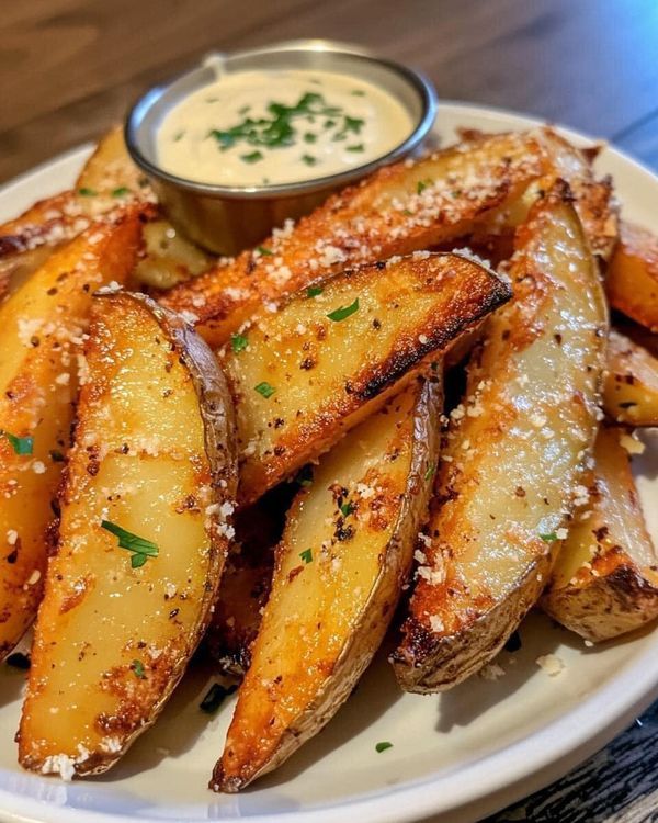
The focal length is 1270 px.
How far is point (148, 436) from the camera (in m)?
0.217
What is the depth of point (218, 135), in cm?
29.7
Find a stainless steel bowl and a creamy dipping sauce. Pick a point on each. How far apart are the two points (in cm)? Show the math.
Stainless steel bowl: at (265, 202), depth ≈ 27.4 cm
Creamy dipping sauce: at (279, 128), depth ≈ 29.5 cm
Offset across the image ≈ 2.0 cm
Depth offset = 29.5 - 27.4 = 2.1 cm
Total distance = sqrt(offset across the image^2 + depth offset^2) = sqrt(2.0^2 + 2.1^2) = 2.9 cm
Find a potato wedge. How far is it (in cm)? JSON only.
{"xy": [511, 458], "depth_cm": 21.9}
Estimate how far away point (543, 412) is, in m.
0.222
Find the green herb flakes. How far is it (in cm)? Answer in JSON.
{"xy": [132, 543], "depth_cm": 21.2}
